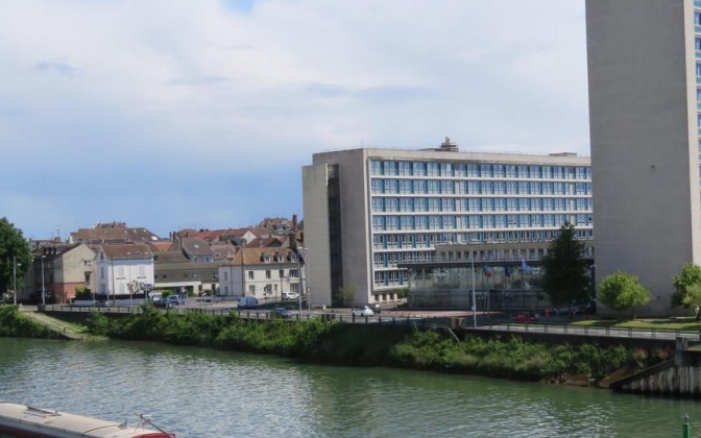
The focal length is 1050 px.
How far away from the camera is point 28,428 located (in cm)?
4962

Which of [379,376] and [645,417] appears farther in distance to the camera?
[379,376]

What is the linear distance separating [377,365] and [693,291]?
22.7 m

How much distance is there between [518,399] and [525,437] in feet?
33.6

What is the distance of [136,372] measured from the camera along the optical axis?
73.6 metres

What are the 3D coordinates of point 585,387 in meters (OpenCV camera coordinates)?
(13.47, 9.66, 60.64)

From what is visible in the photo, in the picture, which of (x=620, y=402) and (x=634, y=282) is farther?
(x=634, y=282)

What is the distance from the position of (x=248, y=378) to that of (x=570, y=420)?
1009 inches

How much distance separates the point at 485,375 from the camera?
6590 cm

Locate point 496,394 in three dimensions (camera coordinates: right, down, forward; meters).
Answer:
(8.14, 9.85, 59.14)

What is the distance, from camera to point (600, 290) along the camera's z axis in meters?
78.4

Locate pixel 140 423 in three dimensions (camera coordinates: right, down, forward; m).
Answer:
(-9.87, 9.63, 49.06)

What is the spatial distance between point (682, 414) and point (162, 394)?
96.3 ft

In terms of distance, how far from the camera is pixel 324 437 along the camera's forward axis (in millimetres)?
48542

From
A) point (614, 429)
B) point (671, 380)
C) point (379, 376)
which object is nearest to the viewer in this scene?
point (614, 429)

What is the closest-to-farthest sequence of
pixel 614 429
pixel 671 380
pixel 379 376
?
pixel 614 429
pixel 671 380
pixel 379 376

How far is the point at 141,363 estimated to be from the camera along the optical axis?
79.6m

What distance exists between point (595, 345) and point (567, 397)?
20.1 feet

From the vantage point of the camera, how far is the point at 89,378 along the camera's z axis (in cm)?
7113

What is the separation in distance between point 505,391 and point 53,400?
2606 cm

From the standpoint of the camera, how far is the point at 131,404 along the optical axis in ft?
193

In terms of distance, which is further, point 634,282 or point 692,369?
point 634,282

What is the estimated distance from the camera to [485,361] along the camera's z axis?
66328 millimetres
